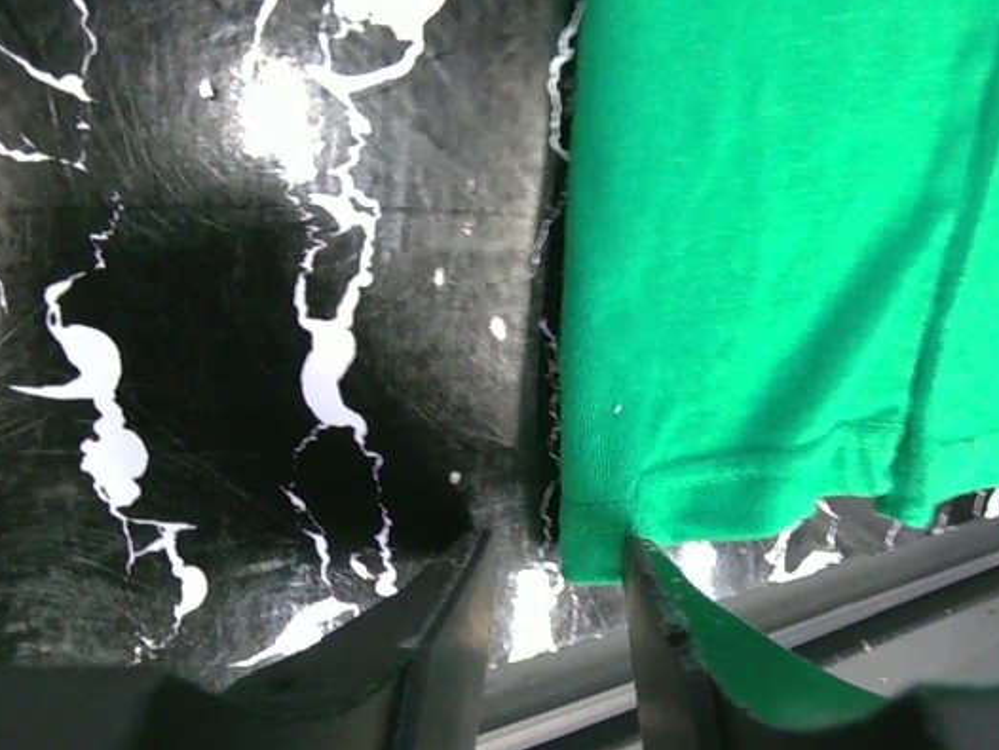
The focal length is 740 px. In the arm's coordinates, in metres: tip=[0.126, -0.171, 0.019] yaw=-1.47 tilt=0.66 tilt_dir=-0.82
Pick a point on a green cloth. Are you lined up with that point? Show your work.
Green cloth: pixel (870, 223)
Where the gripper would land if it went straight down: (530, 527)
Error right in the picture ≈ 0.084 m
Error up in the picture ≈ 0.057 m
Picture right, in the arm's axes = (cos(yaw), sin(yaw)) = (cos(-1.47), sin(-1.47)) = (0.101, -0.995)
Picture up, in the arm's axes = (-sin(yaw), cos(yaw)) = (0.995, 0.101)
Move = error right × picture right + error up × picture up = 0.084 × (0.101, -0.995) + 0.057 × (0.995, 0.101) = (0.065, -0.078) m
Target = tip + move = (0.126, -0.171) + (0.065, -0.078) = (0.191, -0.249) m
Distance to move = √(0.065² + (-0.078)²) = 0.102 m
Lined up (within 0.02 m)? 0.102 ≥ 0.02, so no
